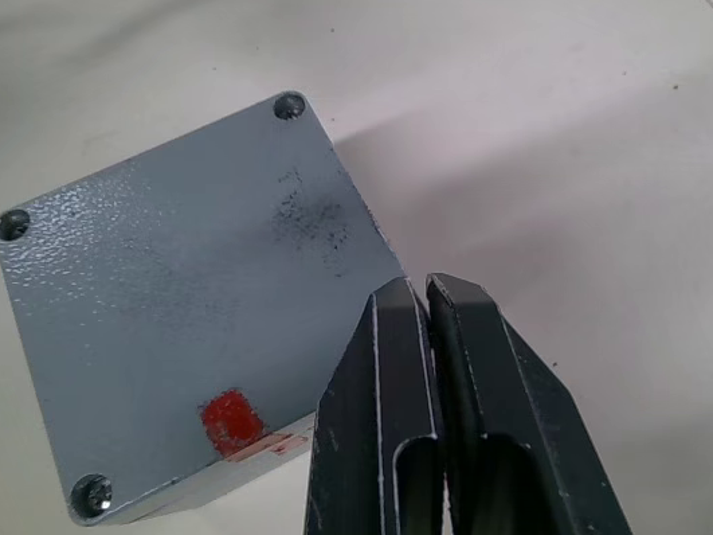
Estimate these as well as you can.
Point (512, 273) appears at a camera distance of 15.7 centimetres.
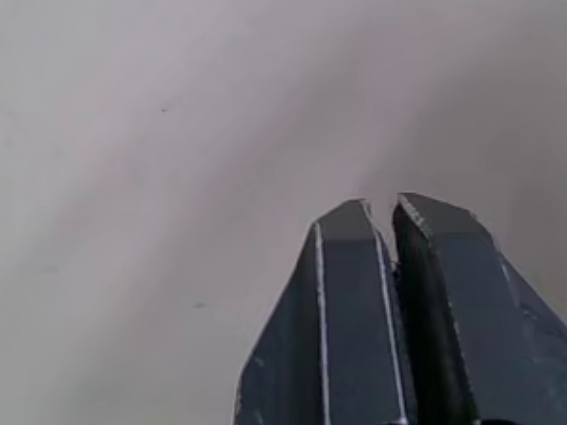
Point (138, 237) appears at a camera distance of 13.3 centimetres.
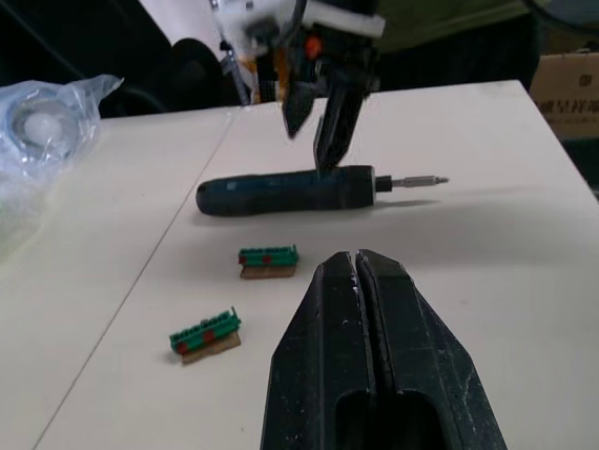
Point (95, 139) appears at a camera distance of 58.3 centimetres.
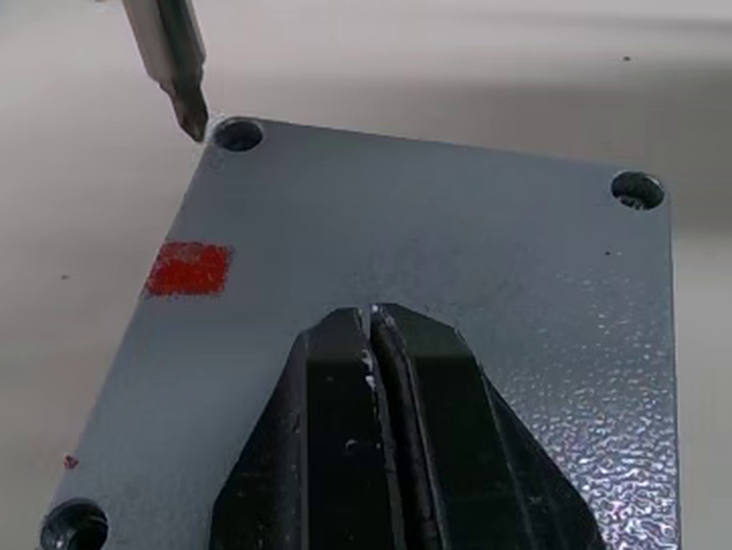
Point (393, 310) appears at a camera distance of 10.1 centimetres.
